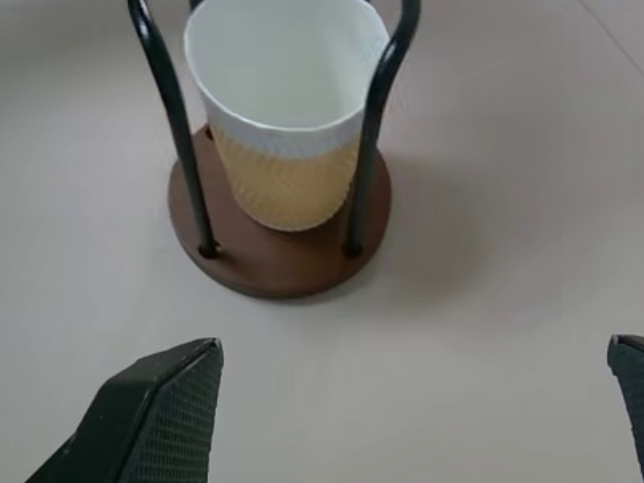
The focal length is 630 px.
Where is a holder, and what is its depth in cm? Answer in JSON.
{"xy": [259, 261], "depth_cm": 28.2}
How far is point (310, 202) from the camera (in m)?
0.26
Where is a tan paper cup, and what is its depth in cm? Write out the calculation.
Position in the image: (285, 48)
Opposite edges: (195, 77), (362, 120)
Size in pixels = √((362 - 195)² + (120 - 77)²) = 172 px
Physical size ≈ 6.4 cm
Distance = focal length · physical size / size in pixels = 630 · 6.4 / 172 = 23.4 cm
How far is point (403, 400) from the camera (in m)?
0.27
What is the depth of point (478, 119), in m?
0.33
